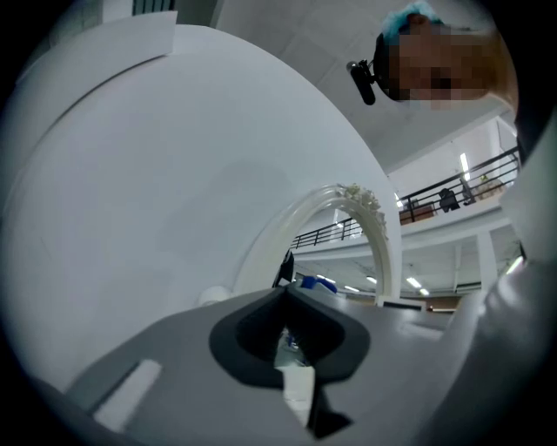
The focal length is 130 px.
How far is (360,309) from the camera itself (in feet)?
0.208

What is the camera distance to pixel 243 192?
0.239 m

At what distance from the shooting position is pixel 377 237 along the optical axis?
0.400 m

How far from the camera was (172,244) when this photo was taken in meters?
0.167

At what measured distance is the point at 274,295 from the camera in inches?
3.70

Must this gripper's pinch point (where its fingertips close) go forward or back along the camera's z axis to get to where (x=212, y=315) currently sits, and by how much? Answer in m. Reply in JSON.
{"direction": "back", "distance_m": 0.050}

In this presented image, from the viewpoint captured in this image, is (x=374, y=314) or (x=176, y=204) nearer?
(x=374, y=314)

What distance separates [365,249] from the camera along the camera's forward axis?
2.679 meters

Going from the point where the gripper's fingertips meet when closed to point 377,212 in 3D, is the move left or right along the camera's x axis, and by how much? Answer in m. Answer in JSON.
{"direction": "right", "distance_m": 0.310}

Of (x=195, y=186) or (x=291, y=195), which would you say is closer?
(x=195, y=186)

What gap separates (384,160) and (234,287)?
183.01 inches

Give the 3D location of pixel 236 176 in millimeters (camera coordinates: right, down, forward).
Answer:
(-88, -94, 242)

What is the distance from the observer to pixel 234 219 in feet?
0.718

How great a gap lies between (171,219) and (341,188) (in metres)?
0.378

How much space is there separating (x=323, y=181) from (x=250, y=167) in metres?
0.205

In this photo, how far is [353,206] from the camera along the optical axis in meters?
0.372

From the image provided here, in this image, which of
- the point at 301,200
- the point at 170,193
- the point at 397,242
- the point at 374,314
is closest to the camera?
the point at 374,314

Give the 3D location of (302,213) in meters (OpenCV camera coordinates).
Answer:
(0.041, -0.020, 0.254)

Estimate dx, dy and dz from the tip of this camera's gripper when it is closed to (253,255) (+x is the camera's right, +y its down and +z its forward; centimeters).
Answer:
(-5.1, -0.5, 8.7)

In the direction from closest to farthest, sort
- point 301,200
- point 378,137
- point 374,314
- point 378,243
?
point 374,314, point 301,200, point 378,243, point 378,137

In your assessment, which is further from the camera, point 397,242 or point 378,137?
point 378,137

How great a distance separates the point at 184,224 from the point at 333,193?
324 millimetres

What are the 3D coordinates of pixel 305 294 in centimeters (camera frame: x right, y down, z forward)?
(1.8, 5.5, 9.4)

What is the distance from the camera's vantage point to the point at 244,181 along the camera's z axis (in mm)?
246

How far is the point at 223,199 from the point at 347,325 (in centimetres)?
23.6

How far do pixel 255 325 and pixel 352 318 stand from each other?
0.057 metres

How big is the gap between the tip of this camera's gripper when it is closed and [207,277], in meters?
0.138
